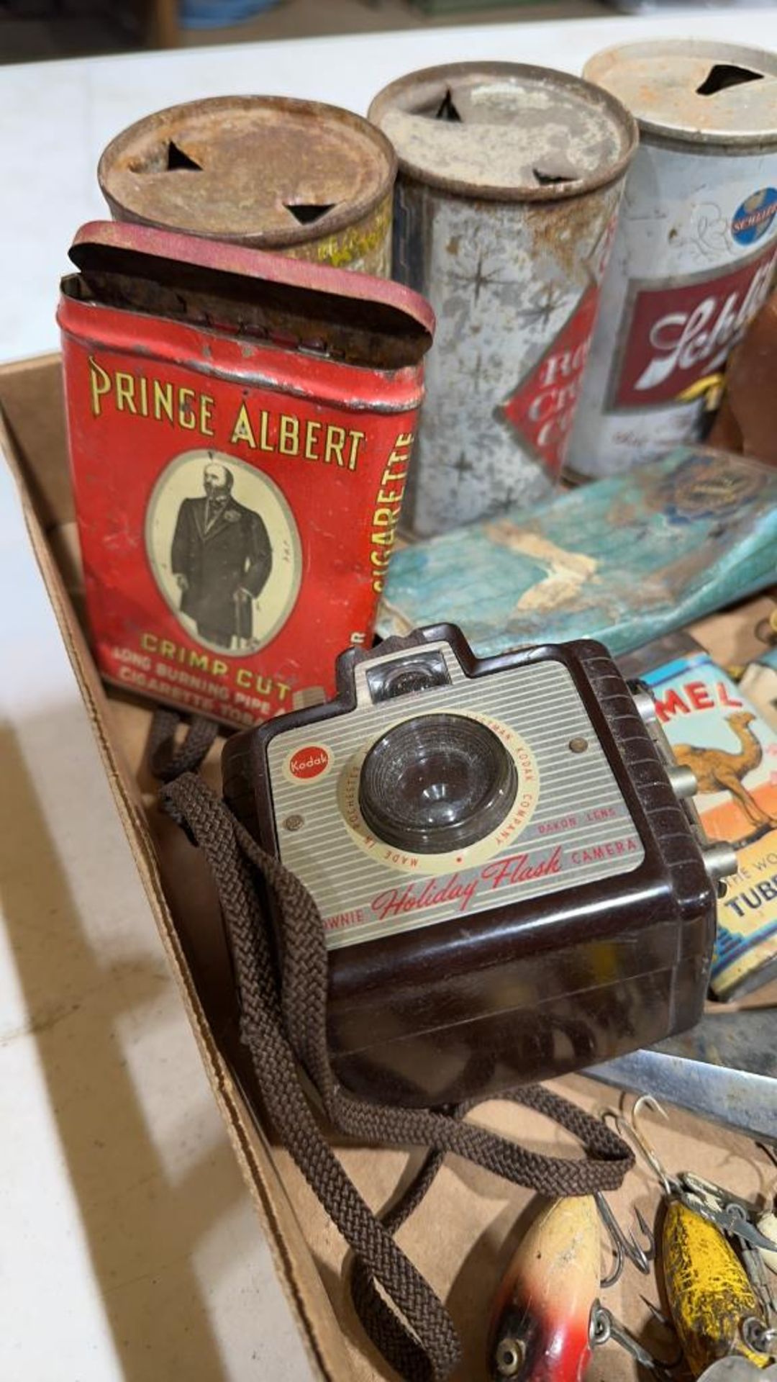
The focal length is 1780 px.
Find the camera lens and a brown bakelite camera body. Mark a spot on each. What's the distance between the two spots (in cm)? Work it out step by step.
Camera lens: at (436, 784), depth ≈ 35.1 cm
Brown bakelite camera body: at (488, 861), depth ≈ 34.2 cm
Difference across the image ≈ 1.7 cm
Depth difference = 35.1 - 34.2 = 0.9 cm
Distance = √(difference across the image² + depth difference²) = √(1.7² + 0.9²) = 1.9 cm
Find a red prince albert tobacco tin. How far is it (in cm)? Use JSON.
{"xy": [232, 463], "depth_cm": 40.3}
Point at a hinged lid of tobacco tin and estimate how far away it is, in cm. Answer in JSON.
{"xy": [250, 294], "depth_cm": 37.9}
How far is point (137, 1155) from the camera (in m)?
0.386
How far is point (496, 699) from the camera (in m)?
0.363
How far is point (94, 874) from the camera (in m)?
0.431
